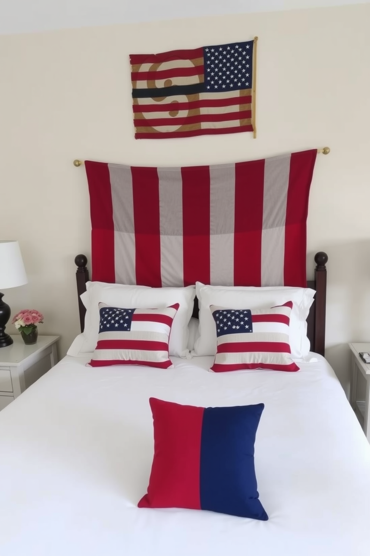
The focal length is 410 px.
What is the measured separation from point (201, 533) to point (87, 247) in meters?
1.89

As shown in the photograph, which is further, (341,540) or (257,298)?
(257,298)

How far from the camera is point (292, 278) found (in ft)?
7.70

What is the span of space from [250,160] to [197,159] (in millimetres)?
308

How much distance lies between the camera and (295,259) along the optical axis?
234 cm

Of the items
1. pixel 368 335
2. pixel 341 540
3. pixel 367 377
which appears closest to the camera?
pixel 341 540

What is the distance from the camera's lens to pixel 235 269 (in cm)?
240

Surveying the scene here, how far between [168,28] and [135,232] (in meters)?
1.15

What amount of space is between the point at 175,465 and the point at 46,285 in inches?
72.3

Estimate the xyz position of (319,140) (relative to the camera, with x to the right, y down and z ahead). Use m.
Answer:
(0.75, -0.77, 2.27)

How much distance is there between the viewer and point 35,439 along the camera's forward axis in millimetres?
1478

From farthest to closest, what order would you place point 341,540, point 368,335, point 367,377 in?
1. point 368,335
2. point 367,377
3. point 341,540

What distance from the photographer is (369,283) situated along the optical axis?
2.36 meters

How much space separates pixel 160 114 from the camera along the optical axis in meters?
2.38

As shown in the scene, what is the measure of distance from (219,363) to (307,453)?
73 centimetres

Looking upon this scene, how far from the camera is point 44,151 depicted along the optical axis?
2527 millimetres

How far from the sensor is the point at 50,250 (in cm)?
264

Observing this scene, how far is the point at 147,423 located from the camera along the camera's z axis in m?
1.54

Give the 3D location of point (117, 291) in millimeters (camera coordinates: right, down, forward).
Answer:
(-387, 76, 2322)

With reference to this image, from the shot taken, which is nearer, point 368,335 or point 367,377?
point 367,377

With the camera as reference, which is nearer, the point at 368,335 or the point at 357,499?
the point at 357,499

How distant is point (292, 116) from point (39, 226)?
1678 millimetres

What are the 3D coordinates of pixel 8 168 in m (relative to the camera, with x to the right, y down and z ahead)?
(-1.13, -0.70, 2.59)
